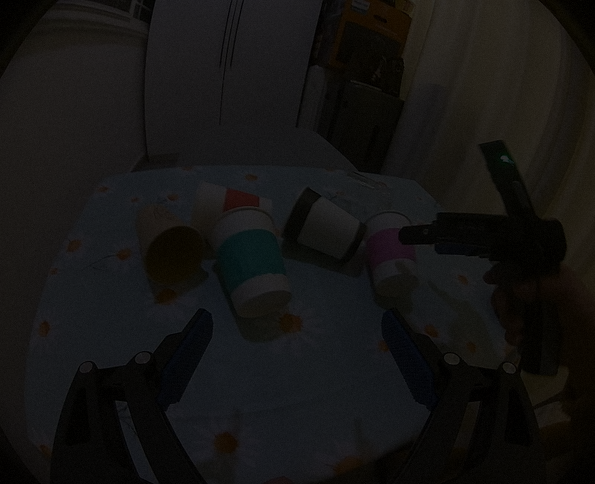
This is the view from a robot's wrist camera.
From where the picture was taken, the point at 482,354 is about 0.213 m away.
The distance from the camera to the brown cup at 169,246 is 0.215 m.
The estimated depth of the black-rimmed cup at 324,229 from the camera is 0.252 m.
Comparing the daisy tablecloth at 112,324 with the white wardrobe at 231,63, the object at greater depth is the white wardrobe.
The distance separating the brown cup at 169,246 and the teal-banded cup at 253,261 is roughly 0.100 m.
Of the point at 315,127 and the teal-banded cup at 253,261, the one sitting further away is the point at 315,127.
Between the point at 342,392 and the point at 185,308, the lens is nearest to the point at 342,392.
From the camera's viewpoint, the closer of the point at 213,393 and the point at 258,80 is the point at 213,393.
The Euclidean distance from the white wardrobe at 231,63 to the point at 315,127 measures 0.664 m.
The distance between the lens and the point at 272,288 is 0.184 m.
